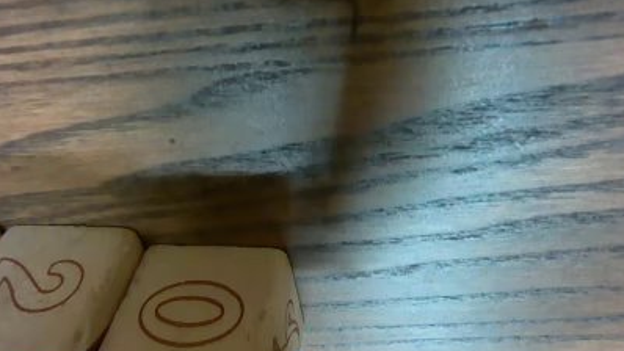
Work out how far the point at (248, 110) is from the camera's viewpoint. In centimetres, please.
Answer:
Roughly 7.9 cm
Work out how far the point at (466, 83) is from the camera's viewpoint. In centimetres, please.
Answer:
Roughly 7.1 cm
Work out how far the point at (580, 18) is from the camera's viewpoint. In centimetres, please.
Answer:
Roughly 6.3 cm
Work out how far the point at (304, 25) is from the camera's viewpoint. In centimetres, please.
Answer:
Roughly 6.9 cm
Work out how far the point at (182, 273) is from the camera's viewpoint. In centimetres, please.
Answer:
Roughly 9.6 cm
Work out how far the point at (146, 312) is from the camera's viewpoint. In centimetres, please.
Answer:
Roughly 8.9 cm
